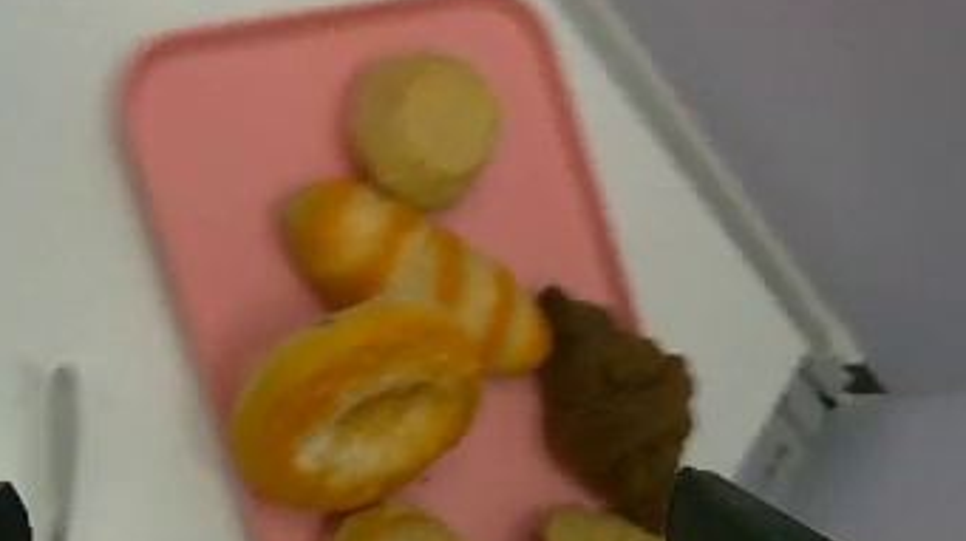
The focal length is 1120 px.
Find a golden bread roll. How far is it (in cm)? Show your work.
Pixel: (358, 400)
Endpoints: (237, 467), (475, 348)
Size in pixels = √((475 - 237)² + (467 - 348)²) = 266 px
Actual size ≈ 9.7 cm
Distance from the camera = focal length · actual size / size in pixels = 1120 · 9.7 / 266 = 40.8 cm
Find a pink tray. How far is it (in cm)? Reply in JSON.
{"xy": [230, 111], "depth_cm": 45.0}
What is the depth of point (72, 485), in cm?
40.1
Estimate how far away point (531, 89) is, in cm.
52.9
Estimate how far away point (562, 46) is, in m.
0.549
